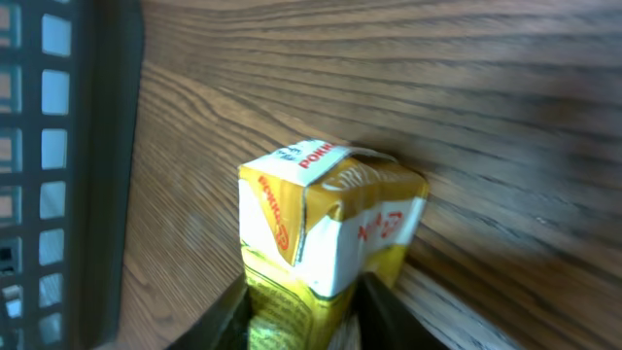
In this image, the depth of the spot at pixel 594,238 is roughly 7.7 centimeters.
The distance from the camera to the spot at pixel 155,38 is 22.0 centimeters.
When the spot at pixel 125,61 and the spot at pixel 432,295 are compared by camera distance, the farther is the spot at pixel 125,61.
